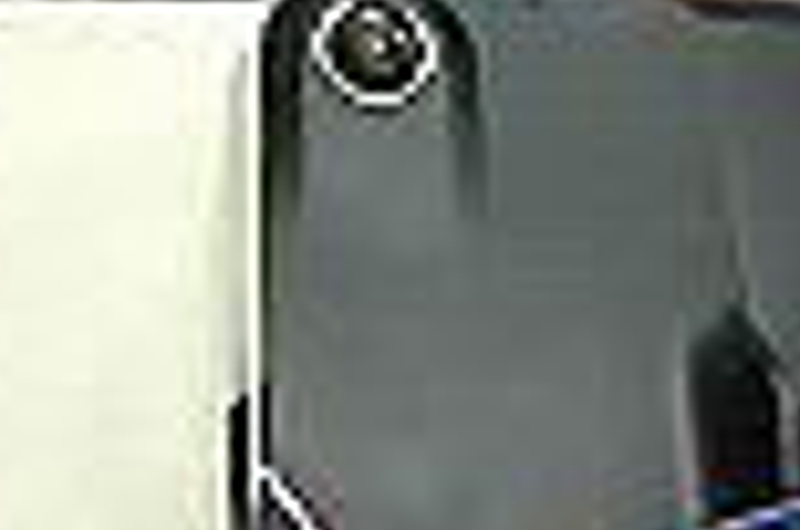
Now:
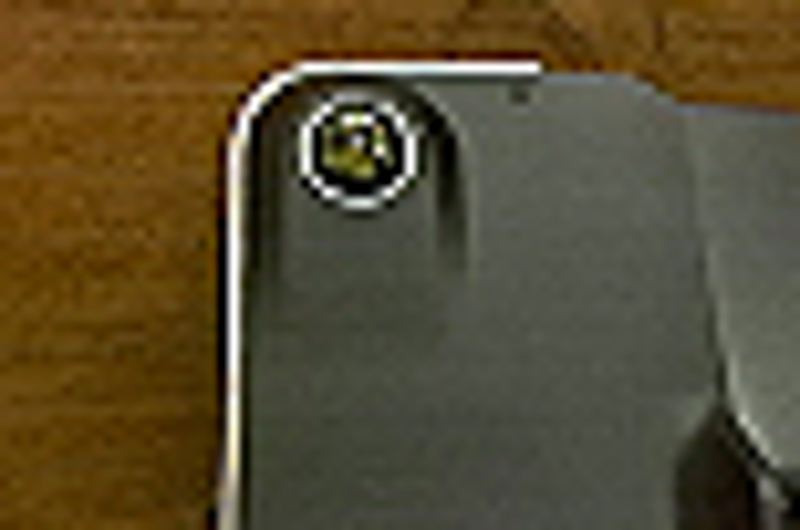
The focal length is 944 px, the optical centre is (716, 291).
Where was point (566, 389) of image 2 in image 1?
[584, 288]
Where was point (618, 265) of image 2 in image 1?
[635, 167]
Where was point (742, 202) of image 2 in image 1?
[758, 111]
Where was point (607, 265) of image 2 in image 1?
[625, 167]
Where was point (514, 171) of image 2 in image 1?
[531, 72]
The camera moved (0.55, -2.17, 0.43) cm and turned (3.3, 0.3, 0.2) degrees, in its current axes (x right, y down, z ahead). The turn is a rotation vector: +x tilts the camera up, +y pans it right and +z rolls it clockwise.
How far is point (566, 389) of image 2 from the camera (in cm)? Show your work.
In image 1: (584, 288)
Lens distortion: small
Without the rotation = (584, 288) rotated by (-3.3, -0.3, -0.2) degrees = (579, 343)
Parallax in y = 343 - 389 = -46 px
Pixels from centre = 343 - 291 = 52 px
Depth = (focal length × move down - pixels from centre × move ahead) / parallax = (944 × (-2.17) - 52 × 0.43) / (-46) = (-2048.48 - 22.36) / (-46) = -2070.84 / (-46) = 45.0 cm
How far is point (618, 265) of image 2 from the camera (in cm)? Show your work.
In image 1: (635, 167)
Lens distortion: small
Without the rotation = (635, 167) rotated by (-3.3, -0.3, -0.2) degrees = (630, 222)
Parallax in y = 222 - 265 = -43 px
Pixels from centre = 222 - 291 = -69 px
Depth = (focal length × move down - pixels from centre × move ahead) / parallax = (944 × (-2.17) - (-69) × 0.43) / (-43) = (-2048.48 - (-29.67)) / (-43) = -2018.81 / (-43) = 46.9 cm
